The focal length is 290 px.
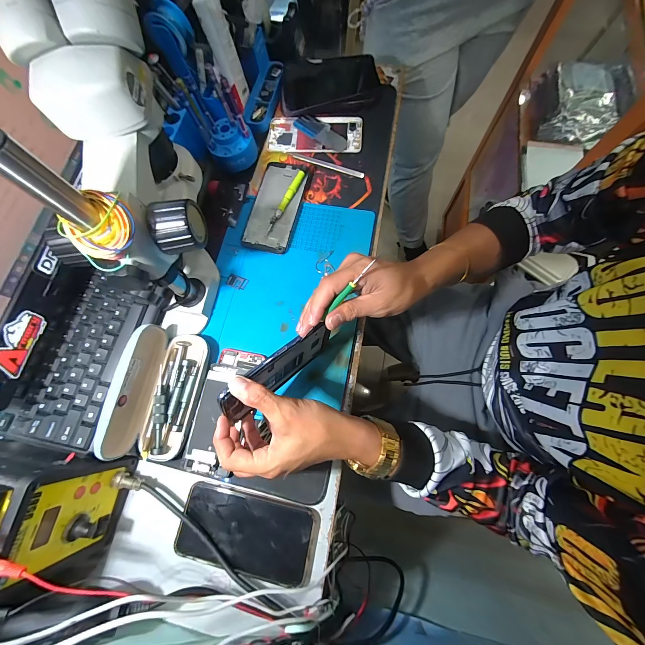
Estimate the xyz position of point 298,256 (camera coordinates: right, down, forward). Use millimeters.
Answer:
(-36, -101, 444)

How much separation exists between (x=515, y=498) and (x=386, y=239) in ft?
3.634

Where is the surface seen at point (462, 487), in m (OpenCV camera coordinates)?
(0.148, 0.174, 0.304)

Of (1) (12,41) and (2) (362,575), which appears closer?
(1) (12,41)

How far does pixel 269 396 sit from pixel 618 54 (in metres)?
1.088

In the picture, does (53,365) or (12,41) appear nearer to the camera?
(12,41)

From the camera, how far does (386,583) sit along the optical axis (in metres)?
0.470

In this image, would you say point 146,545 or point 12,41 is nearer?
point 12,41

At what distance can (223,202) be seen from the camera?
1.667 feet

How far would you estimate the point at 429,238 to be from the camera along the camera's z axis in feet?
4.203

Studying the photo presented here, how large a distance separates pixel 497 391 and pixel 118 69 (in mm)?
555

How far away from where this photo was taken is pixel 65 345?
36.6cm

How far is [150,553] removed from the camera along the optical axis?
0.351 metres

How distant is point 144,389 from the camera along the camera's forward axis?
0.380 metres

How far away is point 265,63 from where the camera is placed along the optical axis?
525 millimetres

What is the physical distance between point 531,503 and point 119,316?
0.511m

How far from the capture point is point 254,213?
1.512 feet

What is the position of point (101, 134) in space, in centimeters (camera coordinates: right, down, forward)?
(-21.6, -18.4, 28.1)

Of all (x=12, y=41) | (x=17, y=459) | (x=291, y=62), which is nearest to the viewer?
(x=12, y=41)

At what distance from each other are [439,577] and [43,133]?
0.860 meters

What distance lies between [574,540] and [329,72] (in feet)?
2.331

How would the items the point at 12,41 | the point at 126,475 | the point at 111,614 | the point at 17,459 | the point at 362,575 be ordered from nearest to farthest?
the point at 12,41
the point at 111,614
the point at 17,459
the point at 126,475
the point at 362,575

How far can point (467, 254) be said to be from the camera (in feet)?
1.138
